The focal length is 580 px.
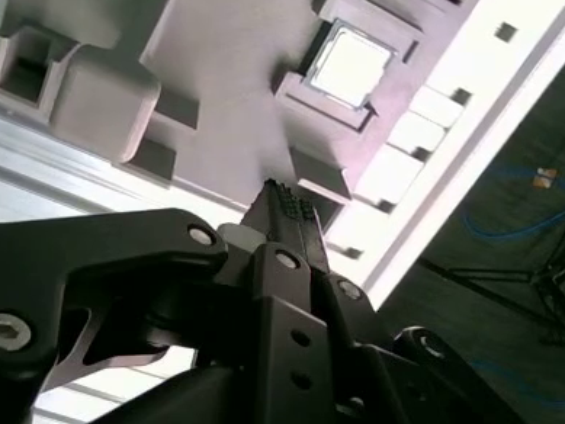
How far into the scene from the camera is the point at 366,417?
3.73 inches

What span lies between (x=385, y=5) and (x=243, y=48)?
7.7 cm

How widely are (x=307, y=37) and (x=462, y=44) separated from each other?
0.088 metres

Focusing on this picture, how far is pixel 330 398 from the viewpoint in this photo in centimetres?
8.6

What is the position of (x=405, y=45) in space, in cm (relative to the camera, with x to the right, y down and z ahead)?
(6.4, -8.7, 31.5)

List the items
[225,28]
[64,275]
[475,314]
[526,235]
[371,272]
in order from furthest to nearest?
[475,314] → [526,235] → [371,272] → [225,28] → [64,275]

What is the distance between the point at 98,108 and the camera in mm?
181

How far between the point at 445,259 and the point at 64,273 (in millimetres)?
1449

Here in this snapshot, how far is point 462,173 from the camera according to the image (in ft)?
1.226

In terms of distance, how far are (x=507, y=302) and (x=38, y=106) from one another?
1.227 m

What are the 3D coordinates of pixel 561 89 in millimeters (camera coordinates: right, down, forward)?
(586, -257, 1278)

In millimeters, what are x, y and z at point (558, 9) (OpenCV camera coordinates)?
(148, -109, 330)

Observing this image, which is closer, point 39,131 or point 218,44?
point 218,44

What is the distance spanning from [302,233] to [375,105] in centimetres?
20.1

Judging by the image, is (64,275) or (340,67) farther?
(340,67)

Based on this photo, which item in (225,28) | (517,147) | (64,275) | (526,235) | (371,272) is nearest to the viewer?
(64,275)

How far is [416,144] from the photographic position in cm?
36.2

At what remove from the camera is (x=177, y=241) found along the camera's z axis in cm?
11.2

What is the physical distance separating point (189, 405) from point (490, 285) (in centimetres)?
151.9

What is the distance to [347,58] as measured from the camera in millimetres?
311

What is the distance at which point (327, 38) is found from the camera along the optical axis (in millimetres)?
306

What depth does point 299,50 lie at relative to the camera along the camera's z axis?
32.0 cm
